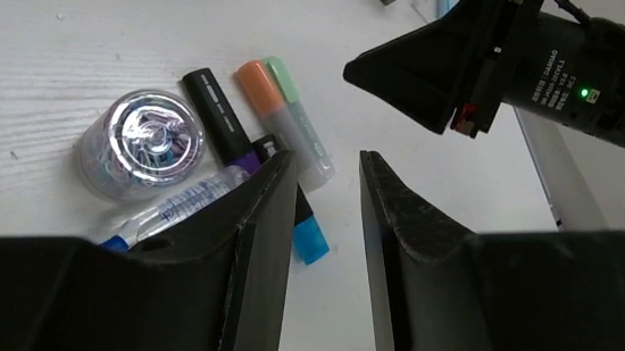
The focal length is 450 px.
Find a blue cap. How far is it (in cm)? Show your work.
Location: (309, 240)
Edges: (300, 223), (318, 258)
Size in the image = sqrt((318 - 300)^2 + (258 - 223)^2) = 39 px
True size: about 3.1 cm
Depth = focal length * true size / size in the image = 450 * 3.1 / 39 = 35.8 cm
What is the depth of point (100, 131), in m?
0.237
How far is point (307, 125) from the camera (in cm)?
38.2
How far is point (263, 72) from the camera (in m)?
0.360
